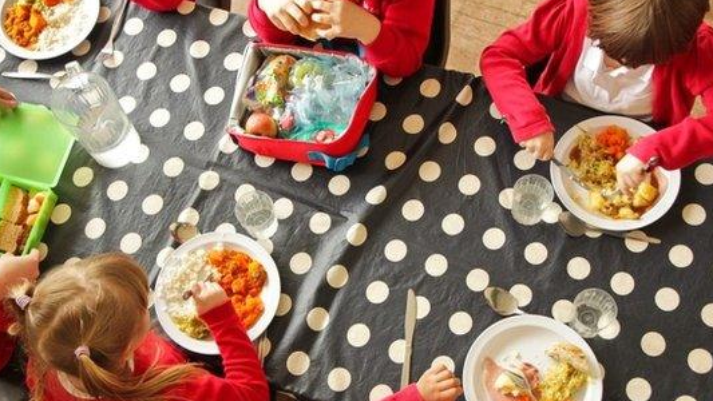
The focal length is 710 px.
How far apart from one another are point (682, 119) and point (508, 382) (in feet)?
2.45

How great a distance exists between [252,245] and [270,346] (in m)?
0.23

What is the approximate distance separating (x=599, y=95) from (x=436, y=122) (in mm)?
436

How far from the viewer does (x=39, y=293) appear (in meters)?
1.36

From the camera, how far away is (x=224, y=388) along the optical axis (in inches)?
57.2

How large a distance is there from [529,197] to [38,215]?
44.9 inches

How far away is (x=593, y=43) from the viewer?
5.49 ft

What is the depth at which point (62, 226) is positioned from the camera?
169 centimetres

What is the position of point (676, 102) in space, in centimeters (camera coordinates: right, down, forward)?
(74, -23, 165)

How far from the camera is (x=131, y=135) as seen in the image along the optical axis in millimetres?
1721

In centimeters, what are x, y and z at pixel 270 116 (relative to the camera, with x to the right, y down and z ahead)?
(-20, -20, 168)

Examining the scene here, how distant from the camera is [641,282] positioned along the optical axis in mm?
1469

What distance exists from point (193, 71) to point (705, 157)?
1.23 m

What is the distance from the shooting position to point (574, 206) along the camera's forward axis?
5.07 feet

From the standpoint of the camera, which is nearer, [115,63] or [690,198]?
[690,198]

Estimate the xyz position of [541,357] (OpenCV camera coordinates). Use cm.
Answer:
(38, 32, 145)

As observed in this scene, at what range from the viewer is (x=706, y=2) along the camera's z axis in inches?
56.9

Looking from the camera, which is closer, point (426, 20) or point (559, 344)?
point (559, 344)

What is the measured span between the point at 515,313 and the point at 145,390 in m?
0.77

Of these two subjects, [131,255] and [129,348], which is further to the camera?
[131,255]

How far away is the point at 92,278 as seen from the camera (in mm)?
1363
